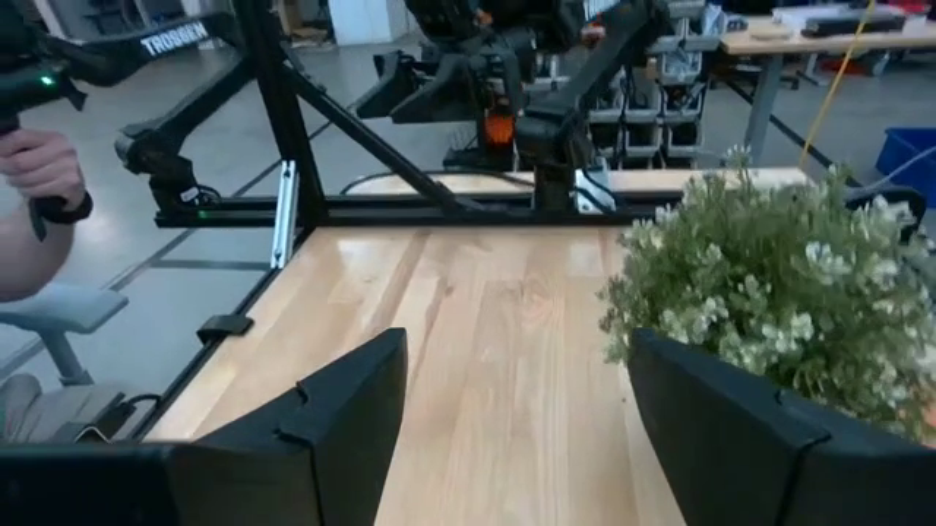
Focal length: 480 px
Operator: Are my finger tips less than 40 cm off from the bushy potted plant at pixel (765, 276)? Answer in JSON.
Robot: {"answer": true}
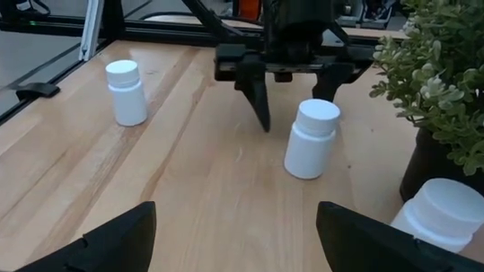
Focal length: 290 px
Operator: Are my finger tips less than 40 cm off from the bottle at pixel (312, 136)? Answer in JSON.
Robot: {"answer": true}
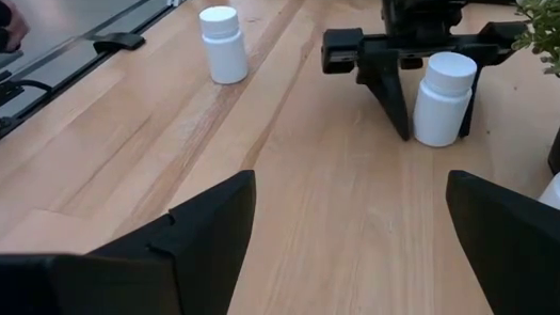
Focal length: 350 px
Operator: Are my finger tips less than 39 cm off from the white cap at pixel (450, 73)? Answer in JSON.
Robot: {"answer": true}
